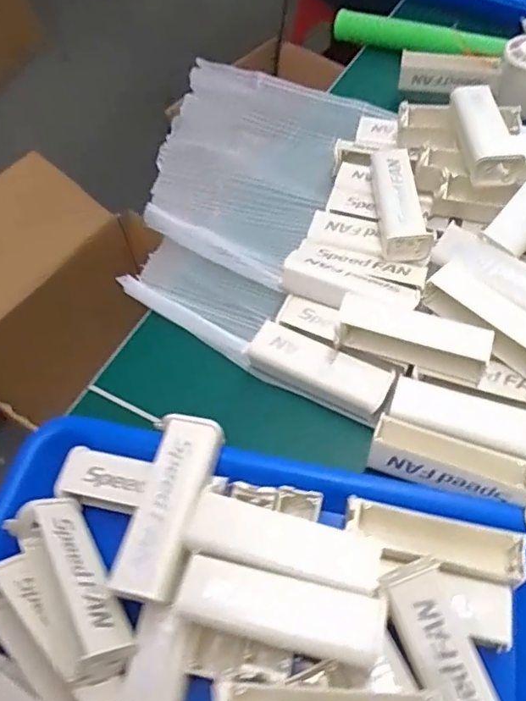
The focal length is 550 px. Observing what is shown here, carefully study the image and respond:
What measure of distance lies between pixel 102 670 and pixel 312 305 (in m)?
0.260

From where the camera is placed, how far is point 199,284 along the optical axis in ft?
1.506

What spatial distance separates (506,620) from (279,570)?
0.414 feet

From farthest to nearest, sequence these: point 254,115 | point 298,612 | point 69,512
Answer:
point 254,115, point 69,512, point 298,612

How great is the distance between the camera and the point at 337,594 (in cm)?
27.4

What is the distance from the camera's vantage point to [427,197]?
45.2 cm

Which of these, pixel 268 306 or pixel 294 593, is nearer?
pixel 294 593

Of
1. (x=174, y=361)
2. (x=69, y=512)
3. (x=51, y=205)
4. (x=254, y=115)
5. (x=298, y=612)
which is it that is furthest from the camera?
(x=51, y=205)

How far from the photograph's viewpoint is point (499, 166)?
40.1 centimetres

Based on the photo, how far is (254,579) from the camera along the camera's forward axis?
0.283 meters

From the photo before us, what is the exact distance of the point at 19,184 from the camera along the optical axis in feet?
3.055

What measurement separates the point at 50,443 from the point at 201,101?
356mm

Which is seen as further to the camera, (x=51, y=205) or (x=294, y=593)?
(x=51, y=205)

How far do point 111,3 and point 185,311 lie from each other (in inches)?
88.97

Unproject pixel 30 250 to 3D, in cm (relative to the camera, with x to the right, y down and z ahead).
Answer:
(-40.5, -17.5, 97.5)

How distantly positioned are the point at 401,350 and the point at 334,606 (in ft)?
0.557

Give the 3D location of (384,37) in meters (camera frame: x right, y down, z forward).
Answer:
(0.134, -0.346, 0.597)

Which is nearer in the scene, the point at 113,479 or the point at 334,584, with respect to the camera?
the point at 334,584

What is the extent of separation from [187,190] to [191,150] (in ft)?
0.156

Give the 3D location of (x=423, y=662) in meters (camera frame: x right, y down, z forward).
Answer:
(0.078, 0.152, 0.263)

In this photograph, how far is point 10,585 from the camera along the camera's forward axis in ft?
1.026

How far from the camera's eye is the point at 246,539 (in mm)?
292

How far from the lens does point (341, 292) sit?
384 millimetres
